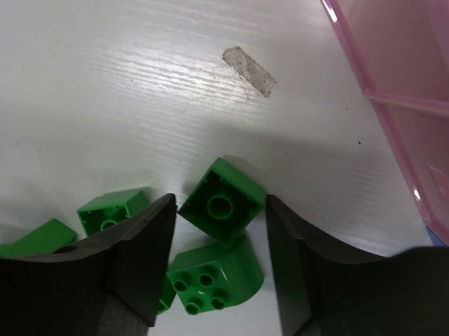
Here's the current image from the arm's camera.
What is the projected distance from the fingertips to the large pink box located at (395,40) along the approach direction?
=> 1.5 in
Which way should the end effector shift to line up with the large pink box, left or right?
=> right
